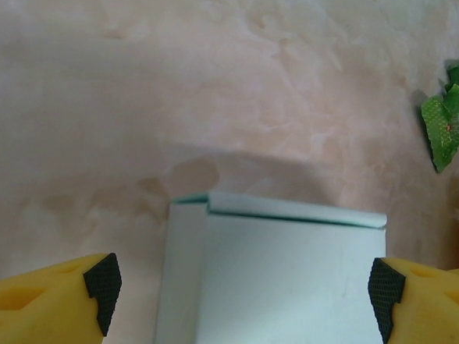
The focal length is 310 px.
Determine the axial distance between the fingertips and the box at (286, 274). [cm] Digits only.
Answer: 1.9
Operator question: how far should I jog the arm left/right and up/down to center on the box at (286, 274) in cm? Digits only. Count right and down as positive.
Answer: 1.7, 2.1
